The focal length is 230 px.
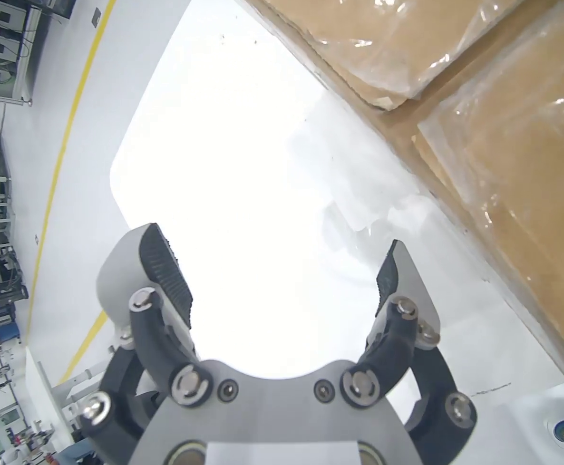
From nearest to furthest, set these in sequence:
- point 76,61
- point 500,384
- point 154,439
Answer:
1. point 154,439
2. point 500,384
3. point 76,61

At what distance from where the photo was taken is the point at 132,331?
0.068 metres

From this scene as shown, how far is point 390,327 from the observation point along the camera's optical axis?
2.92 inches

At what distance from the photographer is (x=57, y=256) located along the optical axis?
2.247 meters

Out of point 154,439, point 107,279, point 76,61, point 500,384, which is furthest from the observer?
point 76,61

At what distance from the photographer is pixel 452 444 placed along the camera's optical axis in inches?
2.16

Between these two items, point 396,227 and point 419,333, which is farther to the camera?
point 396,227

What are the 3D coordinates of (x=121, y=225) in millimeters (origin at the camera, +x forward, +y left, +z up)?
(1552, 1136, 52)

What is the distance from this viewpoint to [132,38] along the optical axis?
1.253 meters

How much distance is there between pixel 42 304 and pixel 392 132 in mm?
4470

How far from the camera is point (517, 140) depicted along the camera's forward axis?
0.142ft

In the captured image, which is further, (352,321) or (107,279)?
(352,321)

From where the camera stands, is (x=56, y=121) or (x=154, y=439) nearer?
(x=154, y=439)

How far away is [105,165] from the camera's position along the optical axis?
1547mm

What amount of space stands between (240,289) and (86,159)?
210.5 cm

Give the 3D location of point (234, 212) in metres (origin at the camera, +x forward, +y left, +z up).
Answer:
(0.305, 0.064, 0.027)

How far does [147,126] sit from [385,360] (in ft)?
1.453

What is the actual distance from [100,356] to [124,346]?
9.365 ft

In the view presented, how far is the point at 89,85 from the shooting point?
1.537 meters

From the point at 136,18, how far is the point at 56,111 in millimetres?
1342

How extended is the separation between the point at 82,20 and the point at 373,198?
2611 millimetres

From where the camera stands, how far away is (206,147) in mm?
310

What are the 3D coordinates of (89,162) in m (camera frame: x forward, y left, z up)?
(1.656, 1.488, 0.539)
